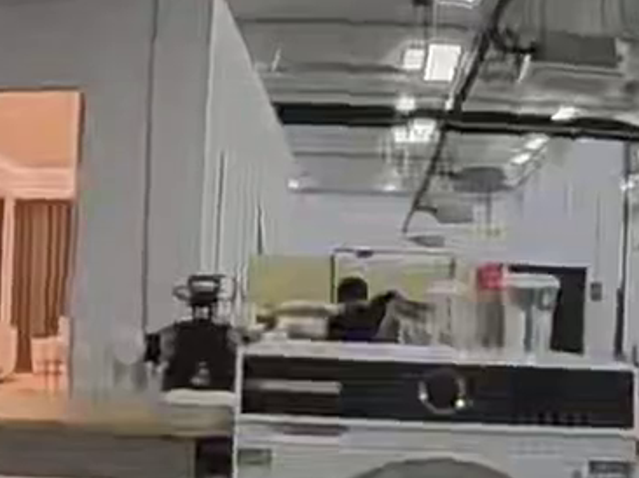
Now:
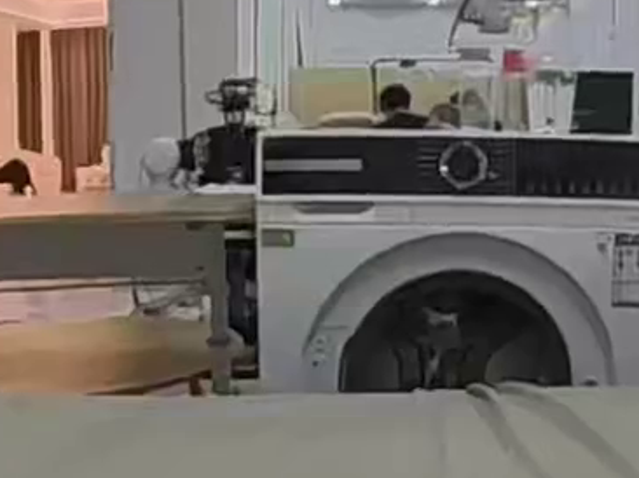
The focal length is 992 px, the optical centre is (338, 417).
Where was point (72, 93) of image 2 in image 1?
[32, 263]
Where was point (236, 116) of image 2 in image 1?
[203, 311]
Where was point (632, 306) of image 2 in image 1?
out of view
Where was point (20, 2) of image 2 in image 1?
out of view
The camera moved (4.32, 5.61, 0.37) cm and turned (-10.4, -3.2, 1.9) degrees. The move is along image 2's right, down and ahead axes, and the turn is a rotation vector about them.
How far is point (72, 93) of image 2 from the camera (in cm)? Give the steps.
Match in image 1: (32, 263)
Lens distortion: too large to triangulate
Estimated depth ≈ 668.7 cm
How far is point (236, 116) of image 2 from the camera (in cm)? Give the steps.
Match in image 1: (203, 311)
Lens distortion: too large to triangulate
Estimated depth ≈ 278.3 cm
